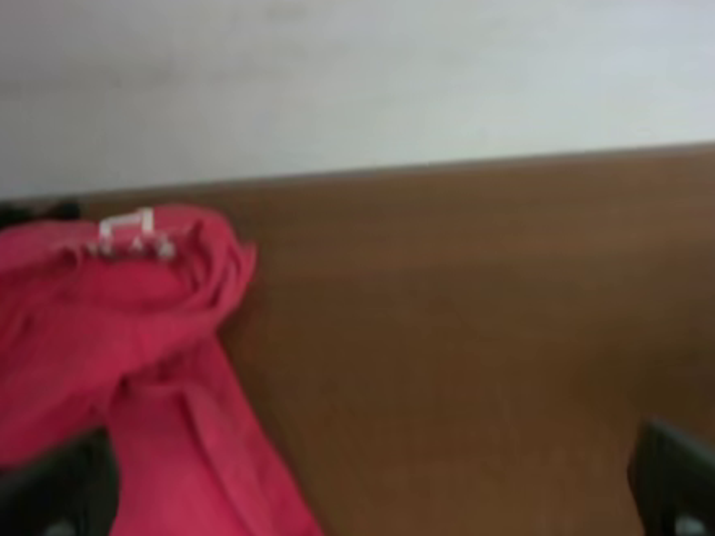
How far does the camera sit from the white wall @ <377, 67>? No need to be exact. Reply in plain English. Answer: Roughly 0.49 m from the viewpoint.
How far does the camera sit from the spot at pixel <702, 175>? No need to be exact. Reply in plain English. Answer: Roughly 0.53 m from the viewpoint.
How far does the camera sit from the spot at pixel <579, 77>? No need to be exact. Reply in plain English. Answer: Roughly 0.51 m from the viewpoint.
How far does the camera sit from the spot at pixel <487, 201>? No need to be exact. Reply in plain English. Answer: Roughly 0.52 m from the viewpoint.
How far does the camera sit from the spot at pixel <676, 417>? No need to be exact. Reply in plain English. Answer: Roughly 0.35 m from the viewpoint.
